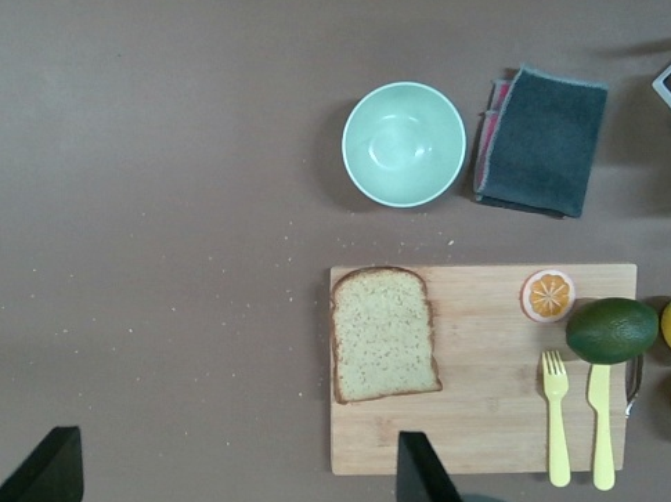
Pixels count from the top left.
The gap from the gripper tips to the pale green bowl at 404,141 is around 17.6 inches.
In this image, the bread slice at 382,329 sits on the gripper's right.
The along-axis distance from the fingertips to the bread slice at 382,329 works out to 15.5 inches.
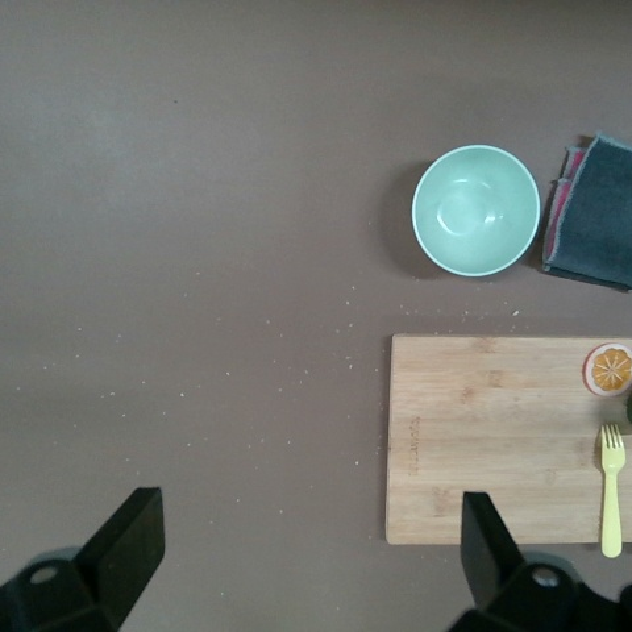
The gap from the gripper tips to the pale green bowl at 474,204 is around 16.0 inches.
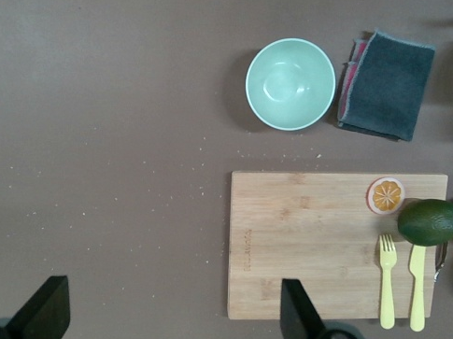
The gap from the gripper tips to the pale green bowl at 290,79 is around 16.1 inches.
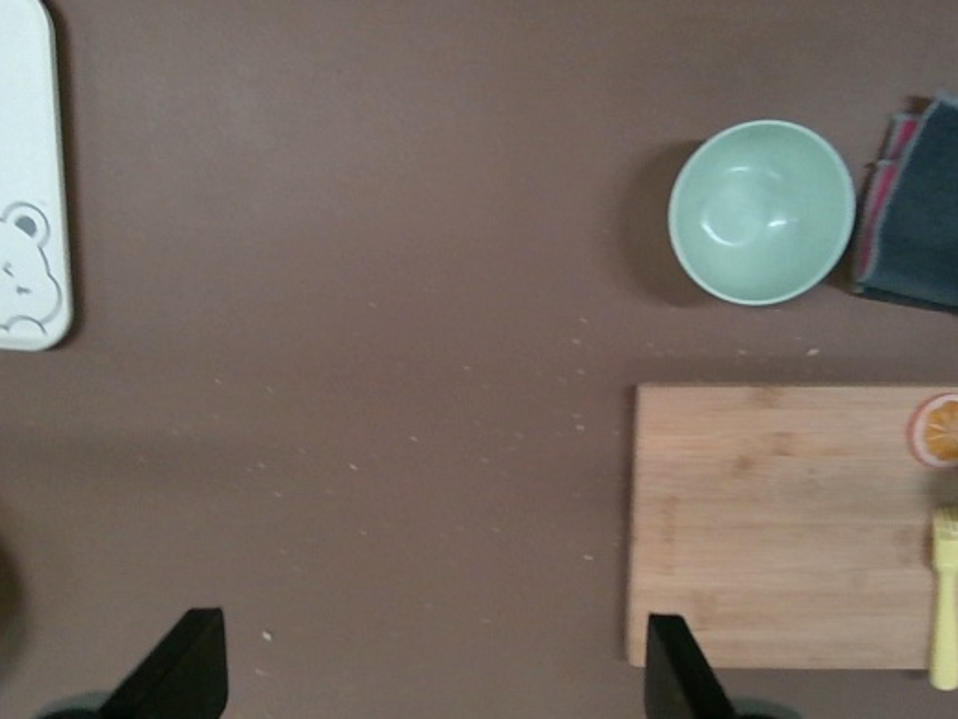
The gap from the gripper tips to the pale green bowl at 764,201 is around 17.1 inches.
